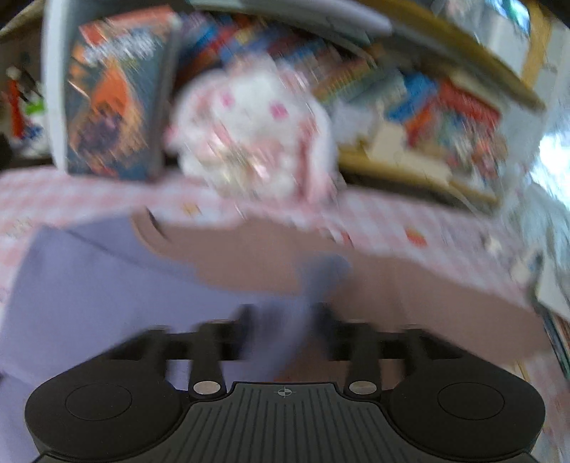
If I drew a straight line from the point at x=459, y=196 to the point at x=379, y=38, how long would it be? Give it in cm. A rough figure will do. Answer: roughly 35 centimeters
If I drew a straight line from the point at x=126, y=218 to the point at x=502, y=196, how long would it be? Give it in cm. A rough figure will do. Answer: roughly 74 centimeters
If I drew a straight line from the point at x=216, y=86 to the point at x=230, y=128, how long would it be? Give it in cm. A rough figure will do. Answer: roughly 5 centimeters
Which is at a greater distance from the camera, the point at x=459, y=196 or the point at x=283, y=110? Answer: the point at x=459, y=196
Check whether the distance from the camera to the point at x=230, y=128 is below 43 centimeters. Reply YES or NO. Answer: YES
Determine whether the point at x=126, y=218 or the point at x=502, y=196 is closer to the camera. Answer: the point at x=126, y=218
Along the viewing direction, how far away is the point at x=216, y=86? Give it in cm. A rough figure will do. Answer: roughly 26 centimeters
